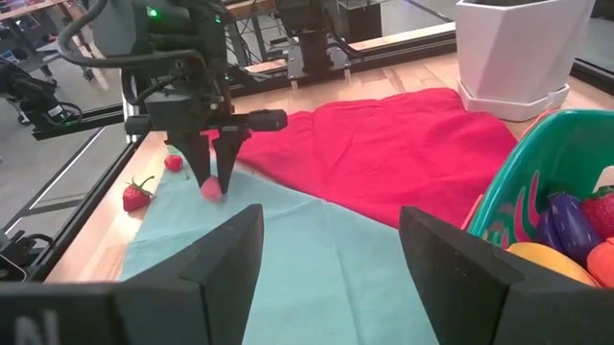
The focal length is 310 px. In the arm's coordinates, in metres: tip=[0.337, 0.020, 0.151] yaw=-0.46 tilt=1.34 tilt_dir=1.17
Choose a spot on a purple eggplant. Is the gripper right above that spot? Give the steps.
Purple eggplant: pixel (580, 239)
Where the gripper would land: below the image
Gap right in the image ≈ 0.164 m
Gap up in the image ≈ 0.078 m
Image right, in the arm's axes = (cos(yaw), sin(yaw)) = (cos(-0.46), sin(-0.46)) = (0.896, -0.444)
Image up, in the arm's axes = (-sin(yaw), cos(yaw)) = (0.444, 0.896)
Move = gap right × image right + gap up × image up = 0.164 × (0.896, -0.444) + 0.078 × (0.444, 0.896) = (0.182, -0.003) m
Target = tip + move = (0.337, 0.020) + (0.182, -0.003) = (0.519, 0.017) m
Distance to move = √(0.182² + (-0.003)²) = 0.182 m
Lined up (within 0.02 m)? 0.182 ≥ 0.02, so no
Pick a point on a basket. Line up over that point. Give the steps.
Basket: pixel (559, 158)
Where the gripper would land: below the image
Gap right in the image ≈ 0.180 m
Gap up in the image ≈ 0.136 m
Image right, in the arm's axes = (cos(yaw), sin(yaw)) = (cos(-0.46), sin(-0.46)) = (0.896, -0.444)
Image up, in the arm's axes = (-sin(yaw), cos(yaw)) = (0.444, 0.896)
Move = gap right × image right + gap up × image up = 0.180 × (0.896, -0.444) + 0.136 × (0.444, 0.896) = (0.222, 0.042) m
Target = tip + move = (0.337, 0.020) + (0.222, 0.042) = (0.559, 0.062) m
Distance to move = √(0.222² + 0.042²) = 0.226 m
Already lined up (within 0.02 m)? 0.226 ≥ 0.02, so no
